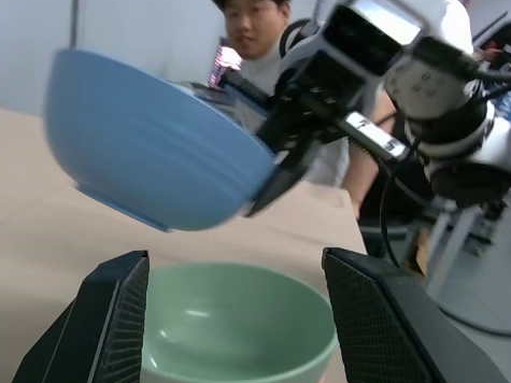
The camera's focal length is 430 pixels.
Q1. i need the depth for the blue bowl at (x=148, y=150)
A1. 19 centimeters

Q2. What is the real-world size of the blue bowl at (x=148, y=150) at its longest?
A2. 11 centimeters

